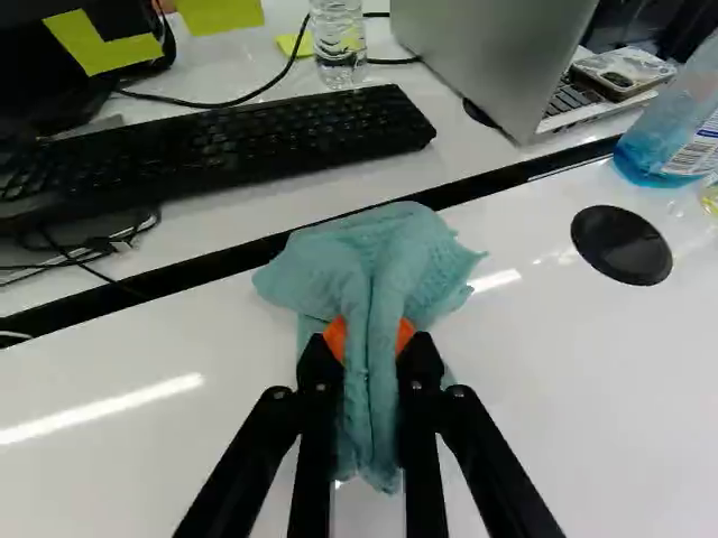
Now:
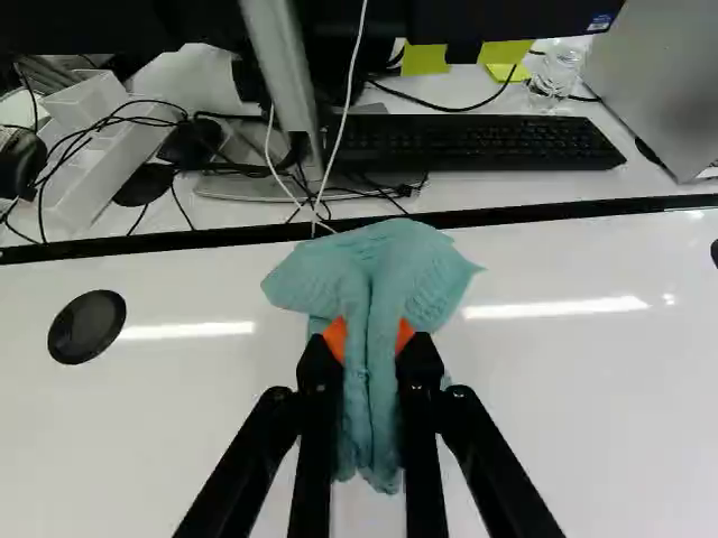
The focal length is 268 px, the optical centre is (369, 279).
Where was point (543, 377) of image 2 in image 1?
out of view
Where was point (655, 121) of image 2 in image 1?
[475, 69]
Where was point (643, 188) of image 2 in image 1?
[472, 165]
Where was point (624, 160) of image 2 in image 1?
[434, 132]
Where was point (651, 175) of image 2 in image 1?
[483, 144]
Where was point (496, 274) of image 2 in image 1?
[243, 358]
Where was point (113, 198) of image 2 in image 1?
out of view
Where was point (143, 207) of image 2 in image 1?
out of view
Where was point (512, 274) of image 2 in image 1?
[269, 352]
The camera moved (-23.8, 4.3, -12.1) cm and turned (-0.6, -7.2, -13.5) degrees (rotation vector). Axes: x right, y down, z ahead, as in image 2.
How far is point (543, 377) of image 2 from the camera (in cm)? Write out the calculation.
Same point in image 1: out of view, so can't triangulate
Depth by eye ~ 27.5 cm
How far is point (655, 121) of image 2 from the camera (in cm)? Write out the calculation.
Same point in image 1: (475, 69)
Lens distortion: too large to triangulate
Depth by eye ~ 40.1 cm
